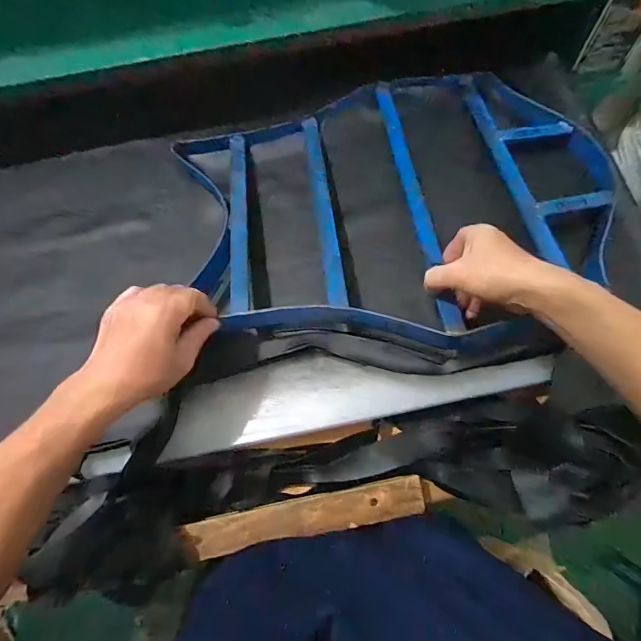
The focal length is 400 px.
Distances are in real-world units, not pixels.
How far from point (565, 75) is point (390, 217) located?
0.406m

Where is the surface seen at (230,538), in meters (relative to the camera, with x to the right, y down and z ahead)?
(-0.094, 0.233, 0.437)

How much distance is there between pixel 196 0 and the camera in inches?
19.42

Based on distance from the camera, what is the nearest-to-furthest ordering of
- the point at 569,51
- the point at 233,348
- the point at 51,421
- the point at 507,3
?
the point at 51,421 < the point at 233,348 < the point at 507,3 < the point at 569,51

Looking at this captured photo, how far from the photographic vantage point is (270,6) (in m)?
0.503

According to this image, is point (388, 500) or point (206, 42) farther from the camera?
point (206, 42)

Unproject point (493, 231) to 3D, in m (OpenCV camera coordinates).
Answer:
(0.165, -0.084, 0.373)

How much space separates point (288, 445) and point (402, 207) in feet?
1.031

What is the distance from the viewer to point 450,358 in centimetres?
43.1

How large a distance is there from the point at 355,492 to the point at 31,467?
0.291m

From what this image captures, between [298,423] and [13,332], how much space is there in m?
0.403

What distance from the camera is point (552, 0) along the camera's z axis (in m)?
0.525

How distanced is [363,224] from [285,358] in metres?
0.192

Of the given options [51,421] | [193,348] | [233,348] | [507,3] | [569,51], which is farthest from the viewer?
[569,51]

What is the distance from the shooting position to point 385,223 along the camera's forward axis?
1.607 feet

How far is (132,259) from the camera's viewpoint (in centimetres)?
50.4

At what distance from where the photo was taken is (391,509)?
16.91 inches

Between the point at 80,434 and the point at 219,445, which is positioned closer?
the point at 80,434

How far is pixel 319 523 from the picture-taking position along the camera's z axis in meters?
0.426

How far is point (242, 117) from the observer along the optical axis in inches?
24.21

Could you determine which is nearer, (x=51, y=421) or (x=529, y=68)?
(x=51, y=421)

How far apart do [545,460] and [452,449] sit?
9.8cm

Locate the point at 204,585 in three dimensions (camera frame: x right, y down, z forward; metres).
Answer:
(-0.116, 0.272, 0.421)
